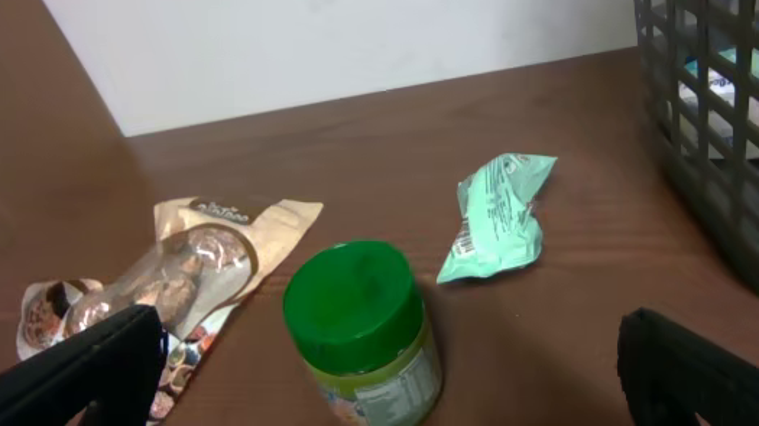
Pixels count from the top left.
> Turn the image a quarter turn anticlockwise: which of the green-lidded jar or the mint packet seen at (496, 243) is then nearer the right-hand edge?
the green-lidded jar
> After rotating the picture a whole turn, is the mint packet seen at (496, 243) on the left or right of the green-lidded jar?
right
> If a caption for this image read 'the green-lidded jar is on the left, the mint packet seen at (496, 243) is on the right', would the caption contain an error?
no
